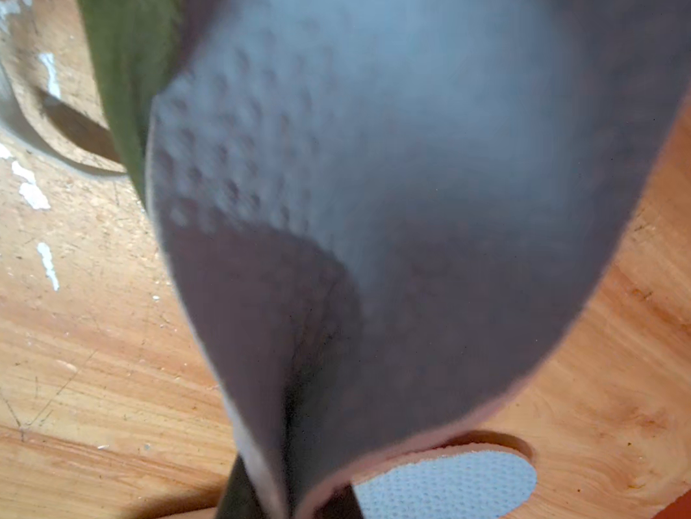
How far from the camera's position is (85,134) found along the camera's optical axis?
0.125 meters

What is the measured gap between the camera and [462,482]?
27.5 cm

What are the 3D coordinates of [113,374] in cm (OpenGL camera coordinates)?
(-9.8, -4.4, -17.8)

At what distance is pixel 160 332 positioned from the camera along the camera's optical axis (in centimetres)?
17.3

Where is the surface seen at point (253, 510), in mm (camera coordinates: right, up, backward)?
(-16, -38, -76)

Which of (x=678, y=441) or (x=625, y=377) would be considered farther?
(x=678, y=441)

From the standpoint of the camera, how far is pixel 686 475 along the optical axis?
0.355 meters

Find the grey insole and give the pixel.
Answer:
(388,95)

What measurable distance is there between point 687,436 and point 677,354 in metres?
0.084

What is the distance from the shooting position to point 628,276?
228 millimetres

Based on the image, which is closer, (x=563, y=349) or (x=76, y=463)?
(x=76, y=463)

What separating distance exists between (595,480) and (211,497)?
0.249 metres

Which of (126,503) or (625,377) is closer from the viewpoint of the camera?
(126,503)

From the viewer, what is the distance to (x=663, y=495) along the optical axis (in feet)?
1.190

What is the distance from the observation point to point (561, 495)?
12.88 inches

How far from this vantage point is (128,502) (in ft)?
0.732

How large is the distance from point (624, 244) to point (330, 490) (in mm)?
191

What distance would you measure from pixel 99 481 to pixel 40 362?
76 millimetres
